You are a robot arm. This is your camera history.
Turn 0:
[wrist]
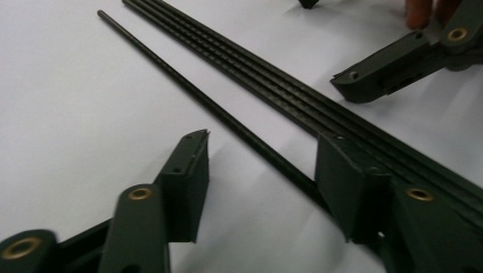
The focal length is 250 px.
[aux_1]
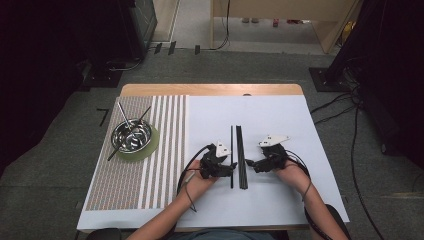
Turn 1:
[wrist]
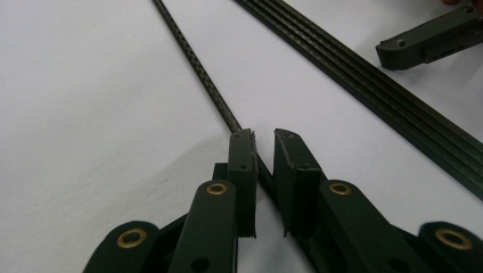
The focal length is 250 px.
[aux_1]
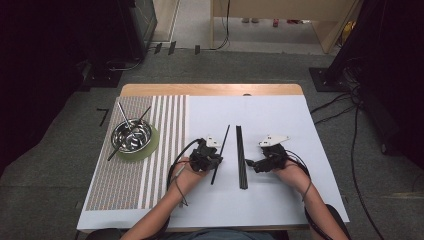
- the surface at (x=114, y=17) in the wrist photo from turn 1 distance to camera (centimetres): 13.6
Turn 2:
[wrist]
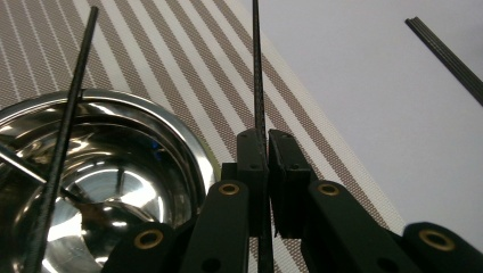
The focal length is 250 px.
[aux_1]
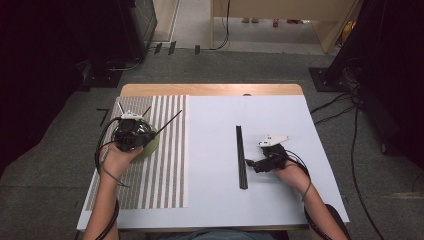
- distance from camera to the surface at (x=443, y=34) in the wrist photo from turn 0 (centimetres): 9.3
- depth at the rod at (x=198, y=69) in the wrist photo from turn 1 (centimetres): 12.9
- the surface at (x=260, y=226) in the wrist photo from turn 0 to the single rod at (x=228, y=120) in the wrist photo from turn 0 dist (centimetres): 5.2
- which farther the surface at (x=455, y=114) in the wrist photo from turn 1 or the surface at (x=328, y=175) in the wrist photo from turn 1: surface at (x=455, y=114) in the wrist photo from turn 1
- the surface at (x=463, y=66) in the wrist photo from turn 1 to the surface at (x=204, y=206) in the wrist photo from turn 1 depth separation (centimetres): 8.7
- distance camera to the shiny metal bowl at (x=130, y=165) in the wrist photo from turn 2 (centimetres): 16.9
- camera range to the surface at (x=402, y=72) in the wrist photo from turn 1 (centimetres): 14.6
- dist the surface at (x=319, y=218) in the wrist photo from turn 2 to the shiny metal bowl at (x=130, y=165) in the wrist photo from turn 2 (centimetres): 14.2
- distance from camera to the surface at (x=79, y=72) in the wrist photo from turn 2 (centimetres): 14.1
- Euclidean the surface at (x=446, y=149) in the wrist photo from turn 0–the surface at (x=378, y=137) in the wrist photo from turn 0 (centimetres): 3.7
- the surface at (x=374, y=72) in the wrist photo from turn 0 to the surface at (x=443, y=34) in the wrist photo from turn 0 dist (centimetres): 2.6
